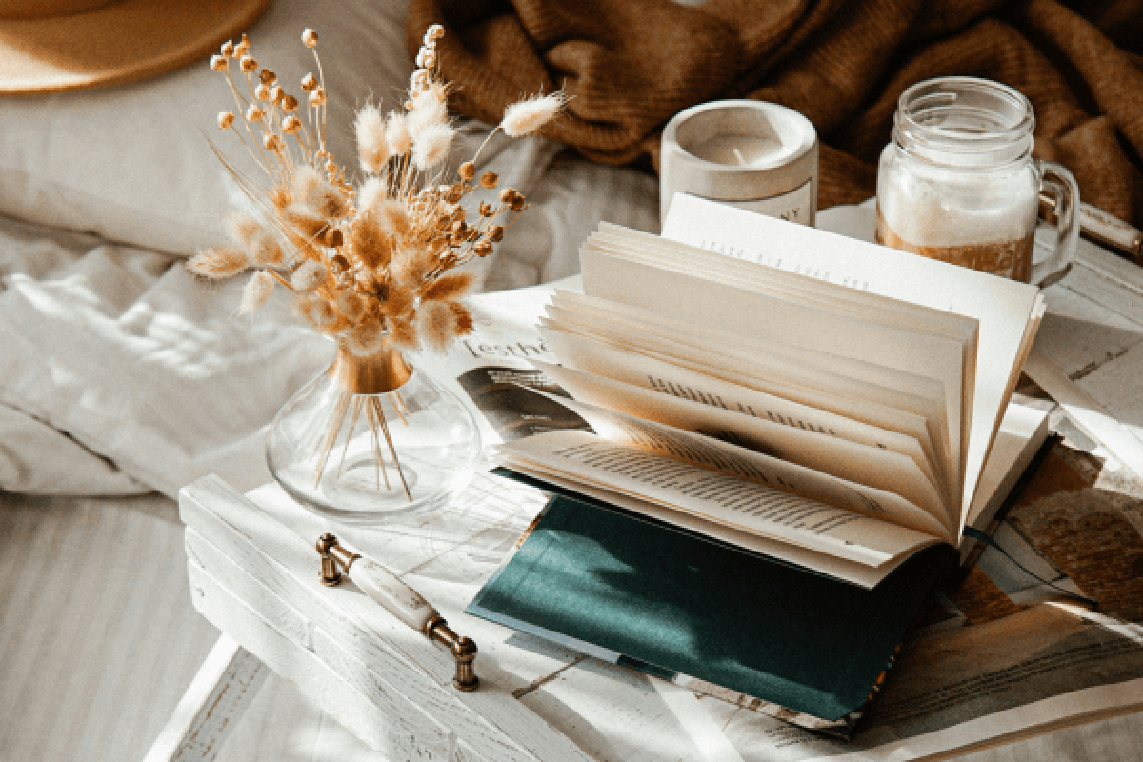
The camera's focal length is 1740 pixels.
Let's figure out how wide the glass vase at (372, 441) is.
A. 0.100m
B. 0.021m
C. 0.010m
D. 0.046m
A. 0.100m
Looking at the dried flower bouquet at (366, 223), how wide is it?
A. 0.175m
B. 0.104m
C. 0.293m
A. 0.175m
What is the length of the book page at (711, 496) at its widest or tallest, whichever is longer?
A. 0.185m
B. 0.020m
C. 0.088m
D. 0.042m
A. 0.185m
